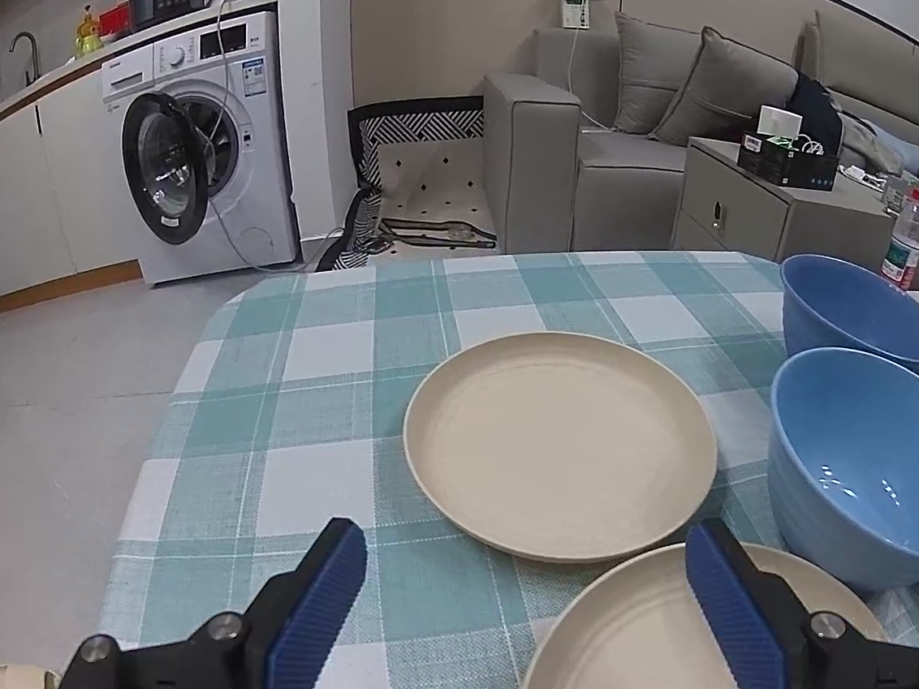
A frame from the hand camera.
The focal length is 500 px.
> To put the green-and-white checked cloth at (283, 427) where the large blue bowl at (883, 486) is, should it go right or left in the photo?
right
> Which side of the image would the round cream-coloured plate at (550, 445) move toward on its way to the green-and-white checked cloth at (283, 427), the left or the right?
left
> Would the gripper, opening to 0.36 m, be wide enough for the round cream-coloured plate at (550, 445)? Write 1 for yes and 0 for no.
1
